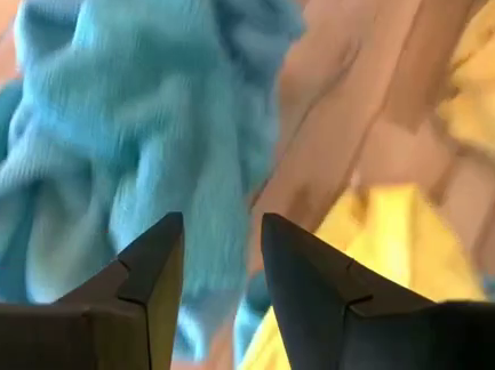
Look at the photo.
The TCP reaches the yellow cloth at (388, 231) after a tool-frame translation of 132 mm to the right, 81 mm down and 143 mm forward.
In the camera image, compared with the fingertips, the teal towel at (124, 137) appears higher.
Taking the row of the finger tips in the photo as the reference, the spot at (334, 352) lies below it.
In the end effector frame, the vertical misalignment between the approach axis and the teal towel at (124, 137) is 9 mm up.
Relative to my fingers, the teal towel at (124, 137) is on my left.
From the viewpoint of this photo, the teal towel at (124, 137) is 176 mm away.
